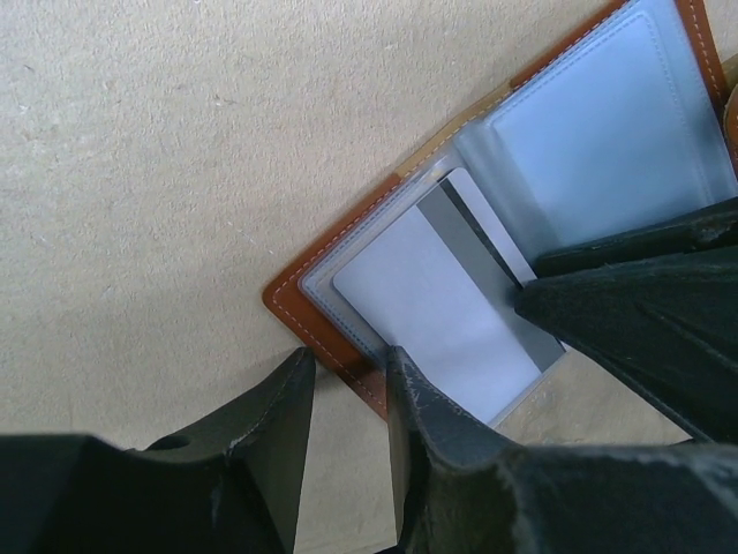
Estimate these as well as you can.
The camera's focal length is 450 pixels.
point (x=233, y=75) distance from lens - 4.7 inches
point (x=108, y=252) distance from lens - 4.9 inches
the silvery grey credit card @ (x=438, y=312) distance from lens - 6.0 inches
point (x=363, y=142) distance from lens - 5.3 inches
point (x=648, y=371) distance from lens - 5.1 inches
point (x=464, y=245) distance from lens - 5.8 inches
